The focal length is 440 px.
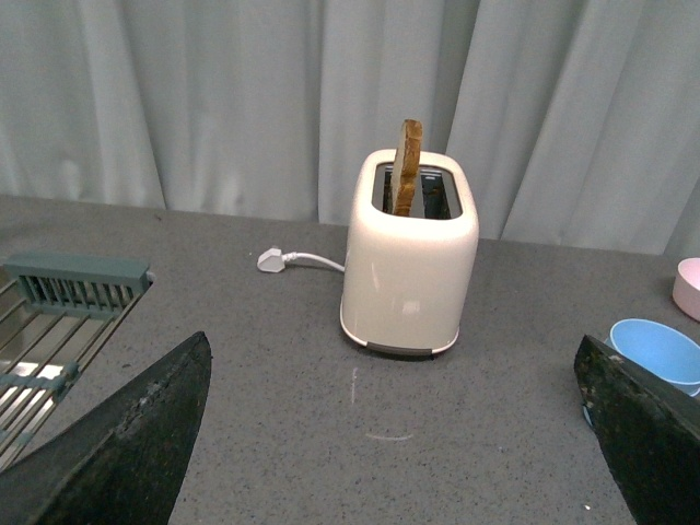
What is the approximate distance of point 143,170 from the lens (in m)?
0.722

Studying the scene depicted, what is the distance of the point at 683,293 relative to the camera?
0.588 m

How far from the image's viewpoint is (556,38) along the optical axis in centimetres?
56.9

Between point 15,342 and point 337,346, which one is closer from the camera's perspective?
point 337,346

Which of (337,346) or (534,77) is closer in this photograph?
(337,346)

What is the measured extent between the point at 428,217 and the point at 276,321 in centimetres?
21.9

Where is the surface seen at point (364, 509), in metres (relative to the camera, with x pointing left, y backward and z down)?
(-0.012, -0.350, 0.194)

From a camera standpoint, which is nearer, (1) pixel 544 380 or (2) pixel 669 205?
(1) pixel 544 380

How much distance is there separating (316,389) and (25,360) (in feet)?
1.172

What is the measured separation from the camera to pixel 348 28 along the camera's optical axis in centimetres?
57.8

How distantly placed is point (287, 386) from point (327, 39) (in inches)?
17.82

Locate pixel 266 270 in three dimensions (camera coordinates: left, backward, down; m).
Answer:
(0.117, -0.614, 0.002)

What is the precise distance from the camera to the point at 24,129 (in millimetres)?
703

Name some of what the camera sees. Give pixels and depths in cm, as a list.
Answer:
- sink rack [66, 317]: 58.8 cm

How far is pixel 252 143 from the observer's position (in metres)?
0.689

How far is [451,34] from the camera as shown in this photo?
0.585 meters

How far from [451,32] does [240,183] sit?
39.3 centimetres

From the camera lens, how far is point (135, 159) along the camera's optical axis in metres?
0.711
